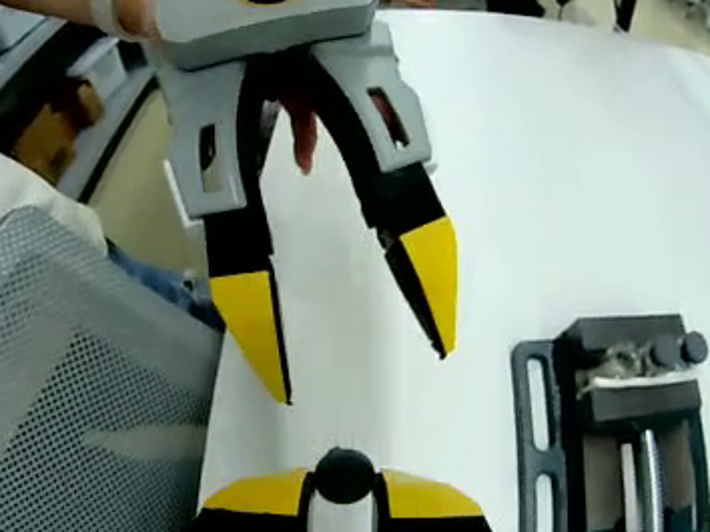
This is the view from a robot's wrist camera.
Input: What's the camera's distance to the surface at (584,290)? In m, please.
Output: approximately 0.272 metres
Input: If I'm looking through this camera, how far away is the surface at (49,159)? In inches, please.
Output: approximately 47.9 inches
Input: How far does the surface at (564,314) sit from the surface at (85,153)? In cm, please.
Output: approximately 170.9 centimetres
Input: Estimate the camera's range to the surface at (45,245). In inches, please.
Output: approximately 6.9 inches
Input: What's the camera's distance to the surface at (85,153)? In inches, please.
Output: approximately 54.6 inches
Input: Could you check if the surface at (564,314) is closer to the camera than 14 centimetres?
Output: no
